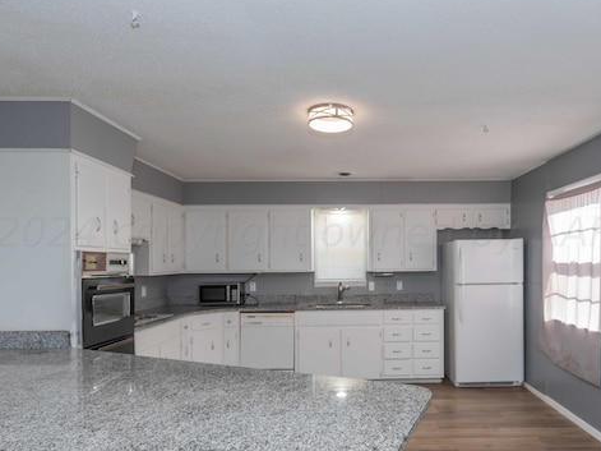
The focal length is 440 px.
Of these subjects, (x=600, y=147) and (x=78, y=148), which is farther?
(x=600, y=147)

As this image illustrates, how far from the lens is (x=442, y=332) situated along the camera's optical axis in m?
5.17

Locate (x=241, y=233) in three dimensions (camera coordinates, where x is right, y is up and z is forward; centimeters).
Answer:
(-72, -10, 540)

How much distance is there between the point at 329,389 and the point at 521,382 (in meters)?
4.06

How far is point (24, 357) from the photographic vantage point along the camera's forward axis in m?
2.40

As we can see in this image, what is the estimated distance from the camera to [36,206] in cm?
267

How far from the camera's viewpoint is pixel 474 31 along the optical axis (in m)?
1.94

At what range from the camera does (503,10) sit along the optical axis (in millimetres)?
1781

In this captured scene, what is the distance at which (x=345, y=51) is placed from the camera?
83.4 inches

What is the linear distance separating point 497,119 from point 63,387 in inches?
121

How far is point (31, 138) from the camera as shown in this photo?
106 inches

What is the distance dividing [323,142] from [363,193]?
1915 millimetres

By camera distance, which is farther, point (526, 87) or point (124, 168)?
point (124, 168)

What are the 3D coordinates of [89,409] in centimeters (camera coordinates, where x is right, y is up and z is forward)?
(-75, -65, 154)

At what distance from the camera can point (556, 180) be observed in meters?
4.31

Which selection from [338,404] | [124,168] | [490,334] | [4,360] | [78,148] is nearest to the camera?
[338,404]

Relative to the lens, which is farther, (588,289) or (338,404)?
(588,289)

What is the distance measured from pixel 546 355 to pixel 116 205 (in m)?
4.22

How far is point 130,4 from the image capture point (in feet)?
5.60

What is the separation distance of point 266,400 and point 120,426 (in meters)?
0.52

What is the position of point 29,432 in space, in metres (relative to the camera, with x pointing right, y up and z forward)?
(-0.84, -0.64, 1.34)

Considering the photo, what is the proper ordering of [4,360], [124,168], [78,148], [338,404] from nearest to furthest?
[338,404]
[4,360]
[78,148]
[124,168]

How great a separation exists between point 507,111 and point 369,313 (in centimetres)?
280
